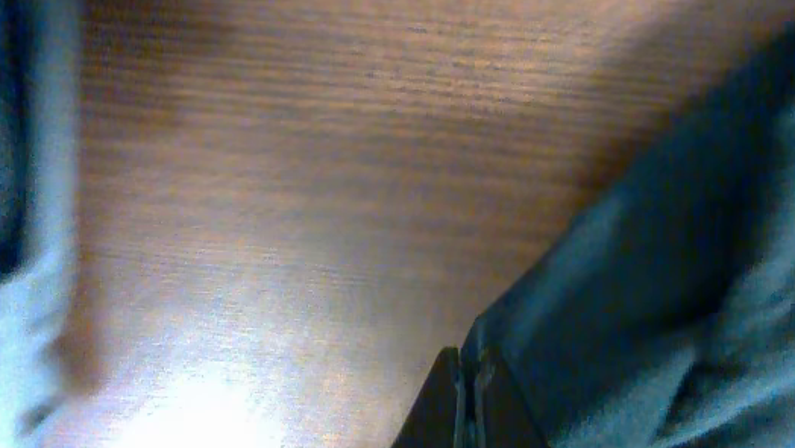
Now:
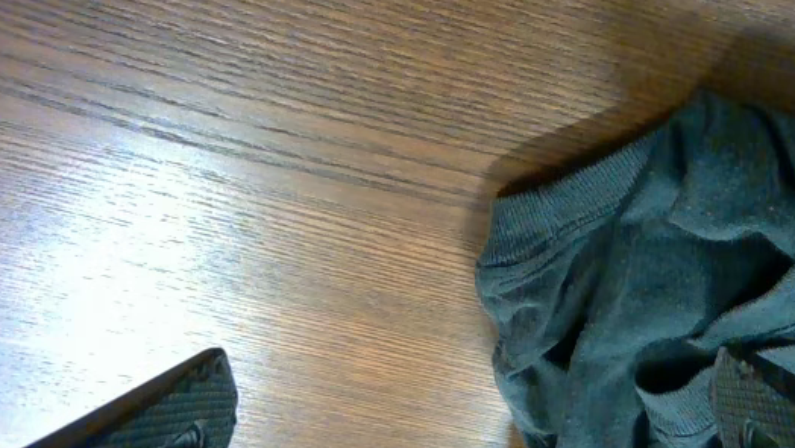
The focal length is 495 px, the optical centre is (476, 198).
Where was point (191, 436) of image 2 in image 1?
on the gripper
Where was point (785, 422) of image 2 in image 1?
on the gripper
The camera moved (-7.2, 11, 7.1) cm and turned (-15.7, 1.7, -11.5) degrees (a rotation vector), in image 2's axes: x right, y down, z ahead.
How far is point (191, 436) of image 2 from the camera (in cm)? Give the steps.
Same point in image 1: it moves with the camera, so can't triangulate
Estimated depth ~ 8.1 cm
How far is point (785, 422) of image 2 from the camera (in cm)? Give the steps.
Same point in image 1: it moves with the camera, so can't triangulate
Estimated depth ~ 7.3 cm
